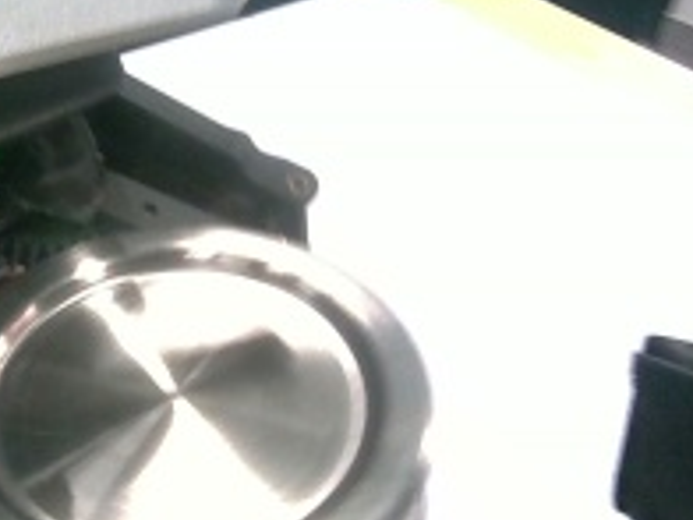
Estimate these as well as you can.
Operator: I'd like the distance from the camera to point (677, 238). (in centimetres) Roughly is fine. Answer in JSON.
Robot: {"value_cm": 41}
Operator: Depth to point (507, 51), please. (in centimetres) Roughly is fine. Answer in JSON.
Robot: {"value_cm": 53}
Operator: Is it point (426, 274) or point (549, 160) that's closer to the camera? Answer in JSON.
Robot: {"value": "point (426, 274)"}
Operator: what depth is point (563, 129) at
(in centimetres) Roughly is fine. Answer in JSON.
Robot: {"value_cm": 47}
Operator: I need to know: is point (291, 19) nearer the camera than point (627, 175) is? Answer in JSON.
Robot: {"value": false}
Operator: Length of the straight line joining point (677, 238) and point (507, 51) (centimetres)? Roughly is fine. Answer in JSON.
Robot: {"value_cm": 18}
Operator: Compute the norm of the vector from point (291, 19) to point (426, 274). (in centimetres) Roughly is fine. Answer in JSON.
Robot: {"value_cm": 25}
